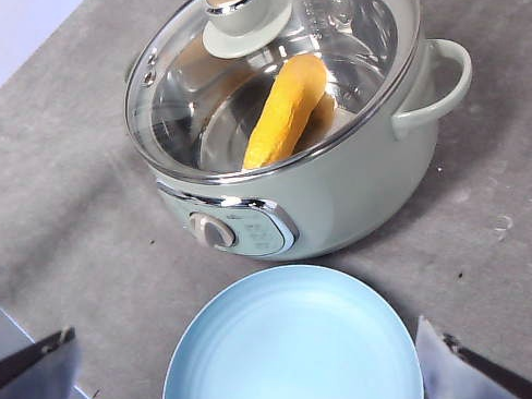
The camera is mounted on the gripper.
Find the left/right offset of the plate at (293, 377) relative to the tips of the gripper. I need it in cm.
Roughly 3.2 cm to the right for the plate at (293, 377).
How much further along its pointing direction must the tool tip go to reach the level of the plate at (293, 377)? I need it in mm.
Estimated 206 mm.
